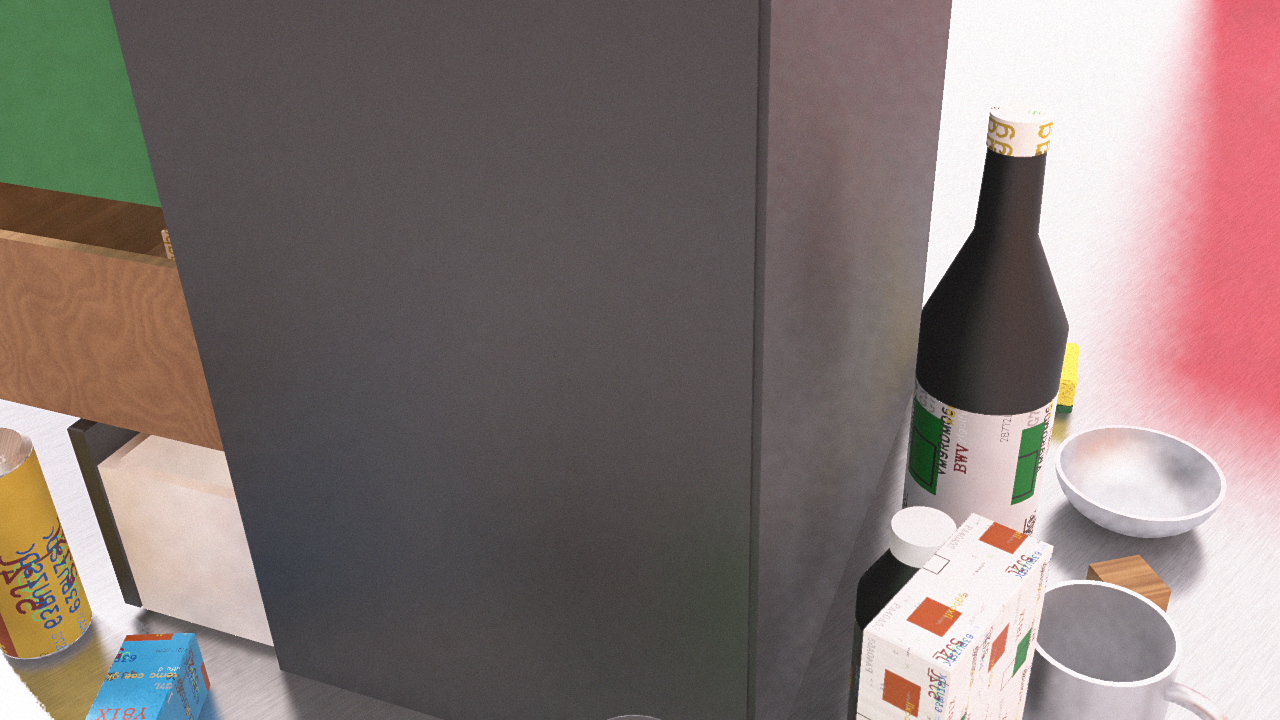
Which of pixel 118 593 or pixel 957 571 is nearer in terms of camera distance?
pixel 957 571

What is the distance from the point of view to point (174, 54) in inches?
20.01

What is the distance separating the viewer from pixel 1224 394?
91.6cm

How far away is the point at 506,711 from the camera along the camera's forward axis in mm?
645

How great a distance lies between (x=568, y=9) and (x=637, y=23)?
2.6 cm

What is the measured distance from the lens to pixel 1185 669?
68.3cm

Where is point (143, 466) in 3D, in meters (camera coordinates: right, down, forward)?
(-0.289, 0.062, 0.714)

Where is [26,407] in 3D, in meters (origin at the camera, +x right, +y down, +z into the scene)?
(-0.478, 0.037, 0.956)

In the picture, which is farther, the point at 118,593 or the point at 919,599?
the point at 118,593

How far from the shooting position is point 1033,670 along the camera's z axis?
60.3cm

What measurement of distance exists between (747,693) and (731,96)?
288 mm

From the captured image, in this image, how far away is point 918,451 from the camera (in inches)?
26.81

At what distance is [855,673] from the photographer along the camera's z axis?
61.7 cm

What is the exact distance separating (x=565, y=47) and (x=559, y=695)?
1.105 feet

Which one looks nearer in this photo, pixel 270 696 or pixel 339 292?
pixel 339 292

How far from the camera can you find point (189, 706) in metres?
0.66

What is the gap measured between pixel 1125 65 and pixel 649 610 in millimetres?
1274

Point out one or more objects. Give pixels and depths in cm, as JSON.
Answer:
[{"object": "bowl", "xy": [1139, 480], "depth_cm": 82.2}]
